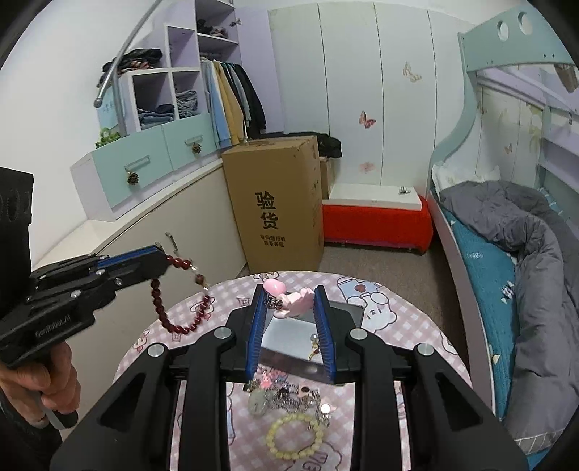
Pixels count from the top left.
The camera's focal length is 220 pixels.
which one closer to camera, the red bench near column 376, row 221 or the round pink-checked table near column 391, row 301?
the round pink-checked table
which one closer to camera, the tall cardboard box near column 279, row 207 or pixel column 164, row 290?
pixel column 164, row 290
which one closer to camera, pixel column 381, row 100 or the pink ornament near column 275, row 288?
the pink ornament near column 275, row 288
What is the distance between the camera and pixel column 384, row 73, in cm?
approximately 111.4 centimetres
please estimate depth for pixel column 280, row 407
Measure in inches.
approximately 8.9 inches
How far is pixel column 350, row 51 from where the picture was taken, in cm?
approximately 109.3 centimetres
